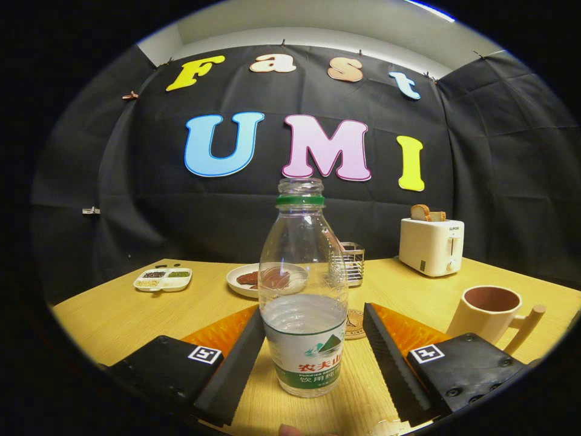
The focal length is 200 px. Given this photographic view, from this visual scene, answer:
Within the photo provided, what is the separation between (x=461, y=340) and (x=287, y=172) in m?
0.69

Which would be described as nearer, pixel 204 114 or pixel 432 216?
pixel 432 216

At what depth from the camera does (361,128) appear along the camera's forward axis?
71.7 cm

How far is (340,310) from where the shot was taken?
0.11 meters

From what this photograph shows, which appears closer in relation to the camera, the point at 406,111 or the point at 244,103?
the point at 244,103

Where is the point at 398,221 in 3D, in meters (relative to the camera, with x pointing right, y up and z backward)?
(0.441, -0.015, -0.728)

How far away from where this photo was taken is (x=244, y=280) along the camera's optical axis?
1.479 feet

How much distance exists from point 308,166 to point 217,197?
0.34 meters

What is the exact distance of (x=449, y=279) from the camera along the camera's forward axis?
1.168 ft

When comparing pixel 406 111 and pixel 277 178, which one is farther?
pixel 406 111

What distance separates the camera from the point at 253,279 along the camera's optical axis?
0.46m

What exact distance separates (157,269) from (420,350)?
626 mm

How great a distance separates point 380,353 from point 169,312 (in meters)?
0.38

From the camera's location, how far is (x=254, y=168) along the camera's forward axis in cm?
67.1

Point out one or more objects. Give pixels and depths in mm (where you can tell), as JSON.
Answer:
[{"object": "beige cup", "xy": [490, 315]}, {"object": "divided snack dish", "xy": [163, 280], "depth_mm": 407}, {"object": "wooden table", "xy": [109, 315]}, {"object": "wire rack", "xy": [354, 263]}, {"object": "white toaster", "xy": [432, 245], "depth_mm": 392}, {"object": "clear plastic bottle", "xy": [304, 290]}]

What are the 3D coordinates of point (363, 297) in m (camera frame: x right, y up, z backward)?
(0.143, -0.184, -0.351)

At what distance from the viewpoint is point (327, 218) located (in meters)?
0.69

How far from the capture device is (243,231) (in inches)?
26.31
